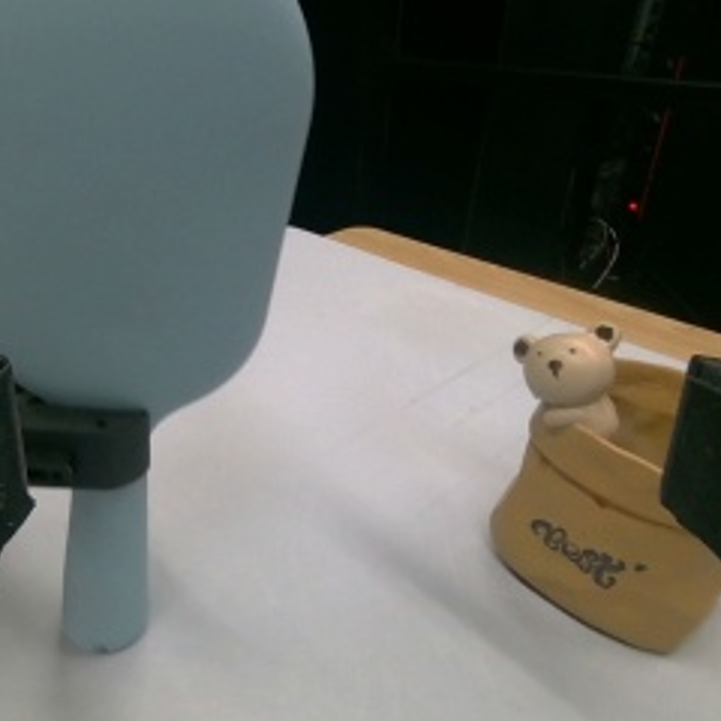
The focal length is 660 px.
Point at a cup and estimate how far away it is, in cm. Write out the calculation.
Position in the image: (599, 527)
Edges: (558, 334), (632, 644)
Span in pixels = sqrt((632 - 558)^2 + (644 - 334)^2) = 319 px
Physical span ≈ 11.0 cm
Depth = focal length * physical span / span in pixels = 660 * 11.0 / 319 = 22.8 cm
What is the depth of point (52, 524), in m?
0.29
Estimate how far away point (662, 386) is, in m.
0.24
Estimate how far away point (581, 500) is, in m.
0.21
